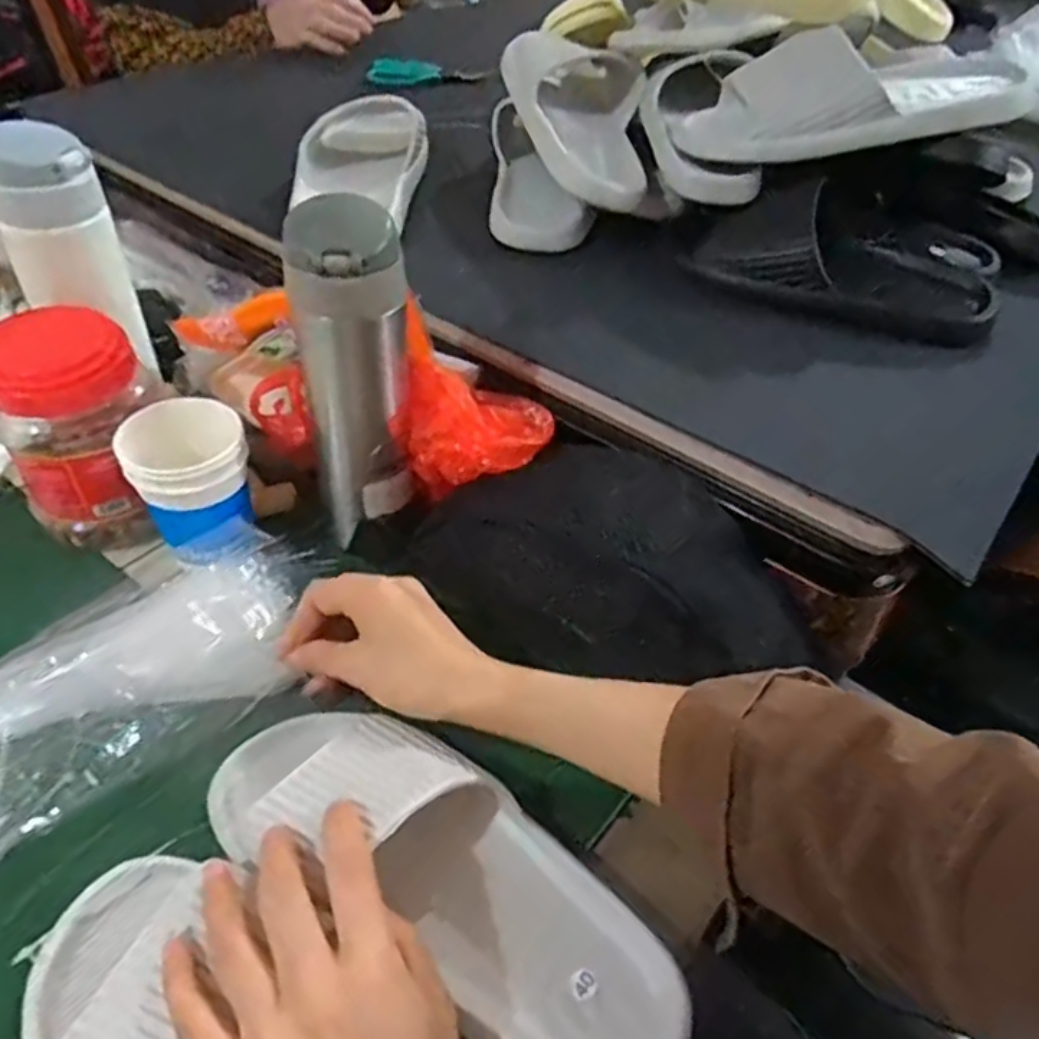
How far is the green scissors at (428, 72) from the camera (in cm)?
97.2
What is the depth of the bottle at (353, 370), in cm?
50.3
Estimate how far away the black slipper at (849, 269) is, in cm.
64.4
